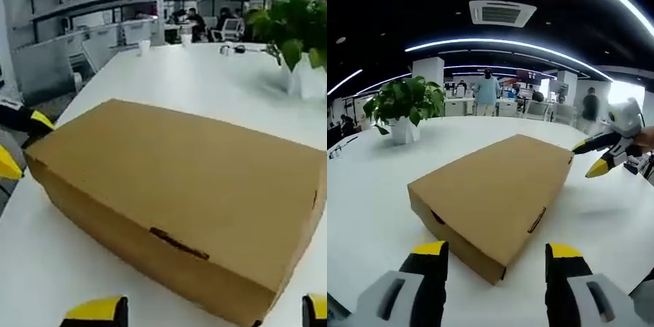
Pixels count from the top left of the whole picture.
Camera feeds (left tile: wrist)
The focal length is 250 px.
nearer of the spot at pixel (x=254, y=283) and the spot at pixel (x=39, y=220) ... the spot at pixel (x=254, y=283)
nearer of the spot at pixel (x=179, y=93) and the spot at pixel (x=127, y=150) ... the spot at pixel (x=127, y=150)
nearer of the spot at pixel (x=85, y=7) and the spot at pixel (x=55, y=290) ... the spot at pixel (x=55, y=290)
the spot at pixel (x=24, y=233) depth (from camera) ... 281 mm
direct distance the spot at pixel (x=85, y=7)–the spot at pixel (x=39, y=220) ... 2632 mm
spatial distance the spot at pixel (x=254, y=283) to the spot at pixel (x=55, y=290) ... 202 mm
